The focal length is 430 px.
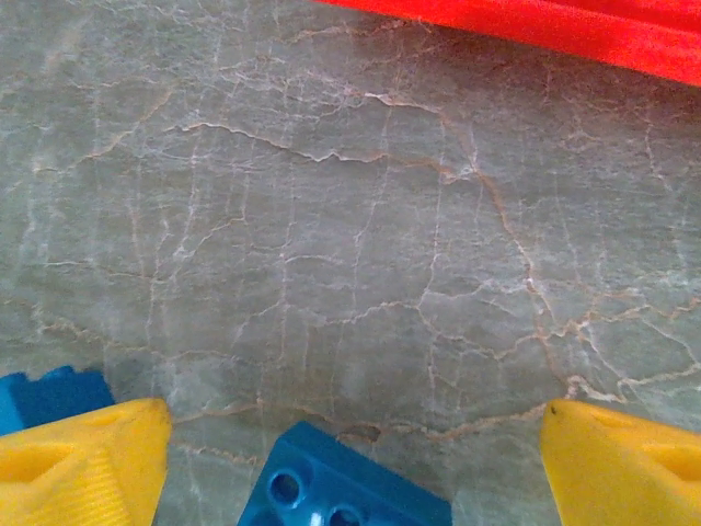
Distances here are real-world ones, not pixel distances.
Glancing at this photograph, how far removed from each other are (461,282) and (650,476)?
66 millimetres

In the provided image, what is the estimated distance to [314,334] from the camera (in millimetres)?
128

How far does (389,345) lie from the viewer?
0.405 feet

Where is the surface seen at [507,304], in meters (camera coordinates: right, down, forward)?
(0.042, 0.012, 0.118)

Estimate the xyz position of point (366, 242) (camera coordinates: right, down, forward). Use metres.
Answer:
(0.003, -0.005, 0.128)

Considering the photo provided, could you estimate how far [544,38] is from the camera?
0.098 meters

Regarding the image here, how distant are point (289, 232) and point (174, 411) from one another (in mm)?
67

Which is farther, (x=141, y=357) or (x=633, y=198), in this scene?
(x=141, y=357)

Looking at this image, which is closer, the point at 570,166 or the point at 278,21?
the point at 570,166

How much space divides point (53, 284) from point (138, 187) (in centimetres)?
4.6

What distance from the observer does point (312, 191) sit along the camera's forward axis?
134 mm

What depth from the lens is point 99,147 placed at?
0.497 feet

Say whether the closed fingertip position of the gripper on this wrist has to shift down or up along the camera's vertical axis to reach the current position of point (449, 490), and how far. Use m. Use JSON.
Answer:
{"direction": "down", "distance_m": 0.027}

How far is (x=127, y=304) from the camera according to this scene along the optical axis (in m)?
0.141

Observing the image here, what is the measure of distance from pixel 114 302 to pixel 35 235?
0.042 metres

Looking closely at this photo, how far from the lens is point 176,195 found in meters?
0.143

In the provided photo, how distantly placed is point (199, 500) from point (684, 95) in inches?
7.13

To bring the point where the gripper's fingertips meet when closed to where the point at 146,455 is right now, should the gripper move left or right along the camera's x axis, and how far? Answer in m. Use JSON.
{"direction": "left", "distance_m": 0.042}

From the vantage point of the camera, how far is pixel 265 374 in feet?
0.424

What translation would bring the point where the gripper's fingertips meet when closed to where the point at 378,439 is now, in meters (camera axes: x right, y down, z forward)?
(0.006, 0.016, 0.027)

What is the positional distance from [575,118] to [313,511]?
125 mm

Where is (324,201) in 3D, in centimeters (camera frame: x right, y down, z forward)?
(-0.9, -1.8, 13.2)

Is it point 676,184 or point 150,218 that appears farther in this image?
point 150,218

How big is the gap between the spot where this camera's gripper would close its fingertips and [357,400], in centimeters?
3.0

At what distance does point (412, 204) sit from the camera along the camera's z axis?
127 millimetres
